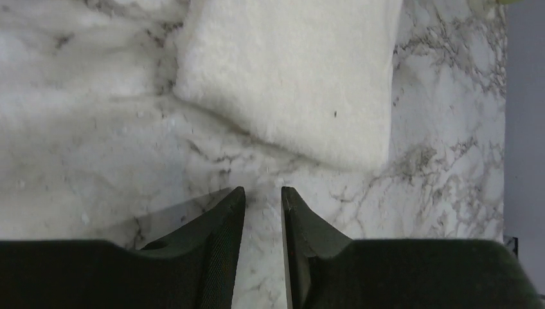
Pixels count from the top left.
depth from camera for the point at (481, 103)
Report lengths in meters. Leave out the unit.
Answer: 0.41
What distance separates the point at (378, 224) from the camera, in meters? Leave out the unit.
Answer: 0.24
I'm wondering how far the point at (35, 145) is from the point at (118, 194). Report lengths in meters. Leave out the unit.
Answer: 0.03
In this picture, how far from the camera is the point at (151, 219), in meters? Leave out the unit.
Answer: 0.12
